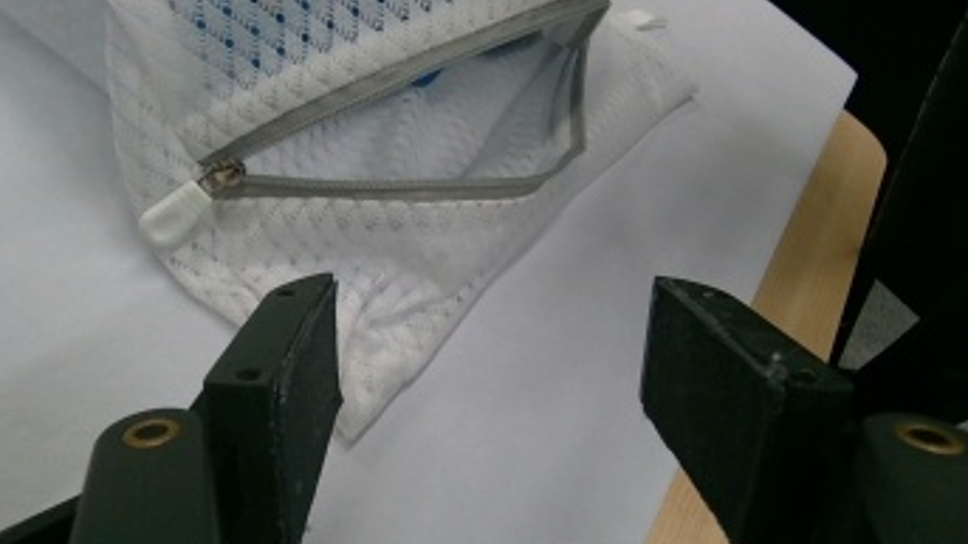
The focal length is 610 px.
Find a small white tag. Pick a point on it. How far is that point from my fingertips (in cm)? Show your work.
Where the fingertips would meet: at (486, 323), depth: about 11.2 cm
Small white tag: at (167, 221), depth: about 16.1 cm
Forward = object depth - fingertip depth = 16.1 - 11.2 = 4.9 cm
Right of the fingertips: about -8.0 cm
Down from the fingertips: about -2.6 cm
Total distance = sqrt(forward^2 + right^2 + down^2) = sqrt(4.9^2 + (-8.0)^2 + (-2.6)^2) = 9.7 cm
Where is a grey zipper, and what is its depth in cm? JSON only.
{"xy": [227, 178], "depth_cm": 16.1}
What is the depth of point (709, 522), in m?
0.20
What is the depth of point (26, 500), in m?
0.13
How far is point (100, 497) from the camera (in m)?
0.06
